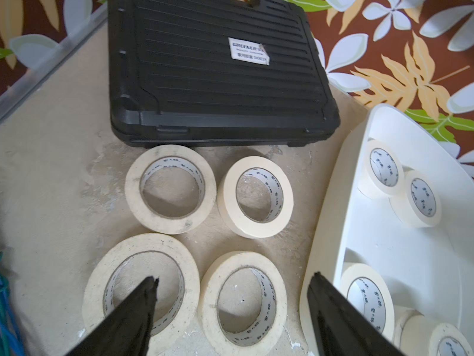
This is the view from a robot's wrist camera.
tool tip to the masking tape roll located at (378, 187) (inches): 16.0
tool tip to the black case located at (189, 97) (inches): 8.9
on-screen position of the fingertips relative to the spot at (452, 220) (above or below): below
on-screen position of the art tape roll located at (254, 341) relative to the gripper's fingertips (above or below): below
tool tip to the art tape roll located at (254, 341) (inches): 7.9
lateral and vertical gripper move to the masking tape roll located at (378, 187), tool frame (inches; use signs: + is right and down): [10.9, 4.3]
